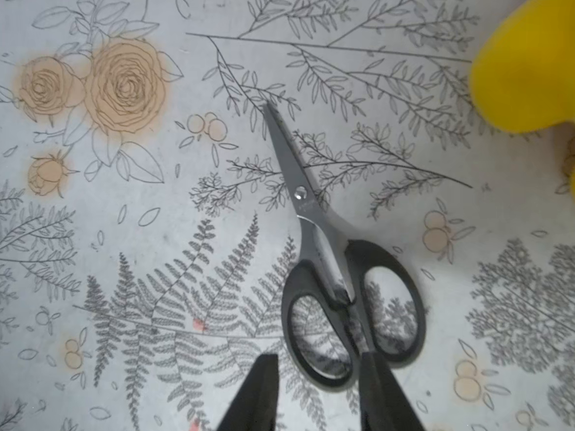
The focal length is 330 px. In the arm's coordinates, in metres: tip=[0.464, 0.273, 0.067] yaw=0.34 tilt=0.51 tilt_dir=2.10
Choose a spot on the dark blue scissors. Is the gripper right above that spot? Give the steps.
Dark blue scissors: pixel (314, 282)
Where the gripper would land: (330, 318)
Offset right in the picture ≈ -0.007 m
Offset up in the picture ≈ 0.013 m
Picture right, in the arm's axes = (cos(yaw), sin(yaw)) = (cos(0.34), sin(0.34)) = (0.943, 0.333)
Picture up, in the arm's axes = (-sin(yaw), cos(yaw)) = (-0.333, 0.943)
Move = offset right * picture right + offset up * picture up = -0.007 * (0.943, 0.333) + 0.013 * (-0.333, 0.943) = (-0.011, 0.010) m
Goal = tip + move = (0.464, 0.273) + (-0.011, 0.010) = (0.453, 0.283) m
Distance to move = sqrt((-0.011)^2 + 0.010^2) = 0.015 m
Lined up (within 0.02 m)? 0.015 < 0.02, so yes
